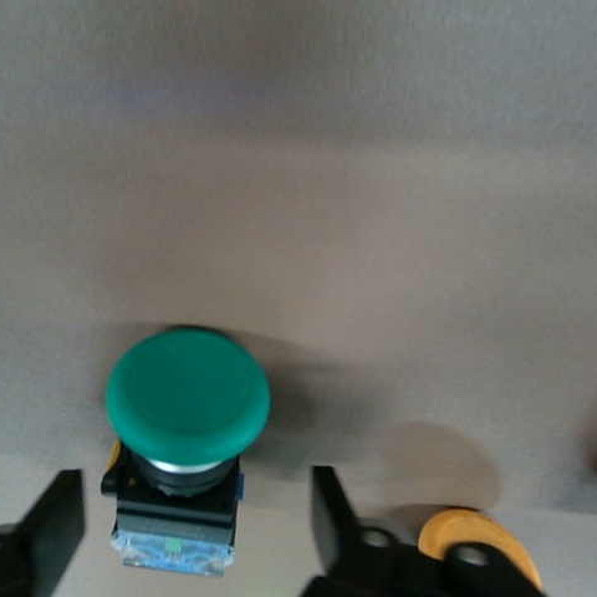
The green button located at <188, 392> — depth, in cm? The z-distance from the camera to the green button located at <188, 392> is 11.3 centimeters.
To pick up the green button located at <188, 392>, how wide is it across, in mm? The width across the green button located at <188, 392> works out to 38 millimeters.
